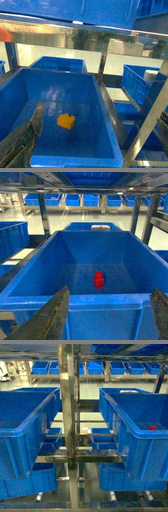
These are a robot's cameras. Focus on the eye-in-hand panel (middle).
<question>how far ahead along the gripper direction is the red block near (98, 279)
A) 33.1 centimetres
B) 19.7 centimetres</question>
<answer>A) 33.1 centimetres</answer>
